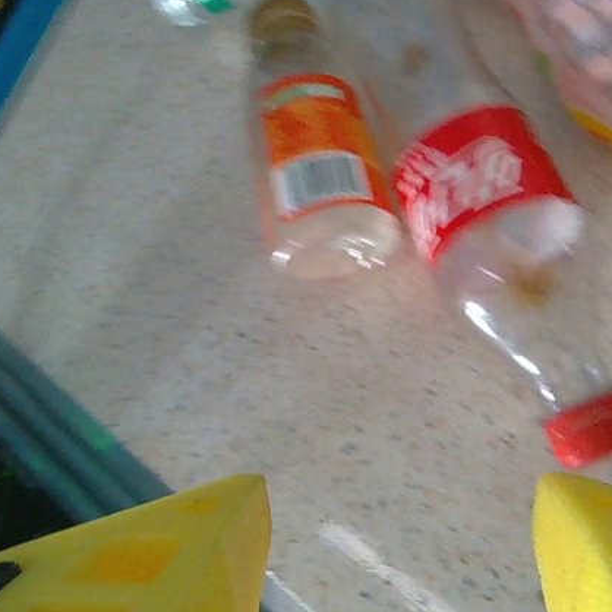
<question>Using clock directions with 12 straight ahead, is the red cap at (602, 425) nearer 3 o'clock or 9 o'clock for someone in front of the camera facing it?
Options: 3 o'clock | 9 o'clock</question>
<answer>9 o'clock</answer>
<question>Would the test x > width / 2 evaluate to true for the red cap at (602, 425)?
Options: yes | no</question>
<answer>yes</answer>
